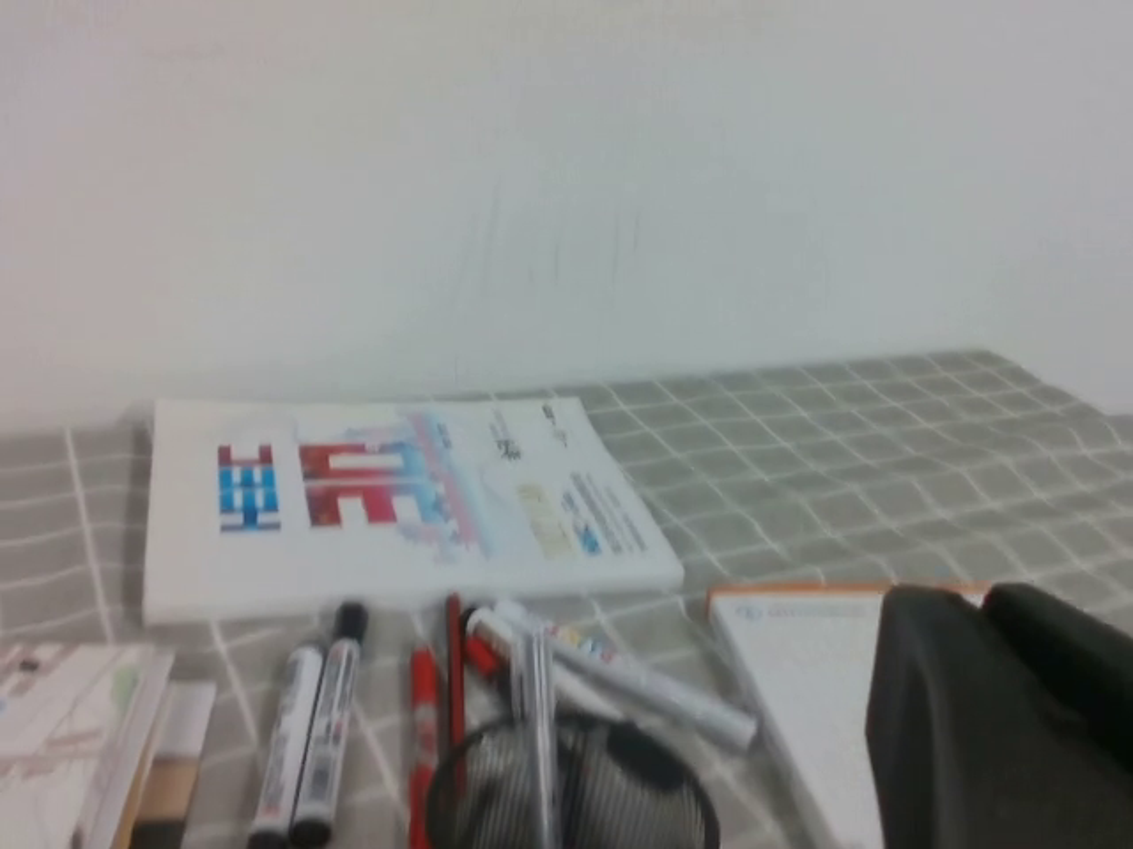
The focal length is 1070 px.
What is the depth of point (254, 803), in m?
0.443
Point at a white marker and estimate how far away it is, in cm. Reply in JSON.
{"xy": [710, 715], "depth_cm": 50.9}
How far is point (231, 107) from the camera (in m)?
0.643
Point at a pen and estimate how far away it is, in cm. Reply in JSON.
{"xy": [316, 805], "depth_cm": 42.9}
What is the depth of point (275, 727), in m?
0.467
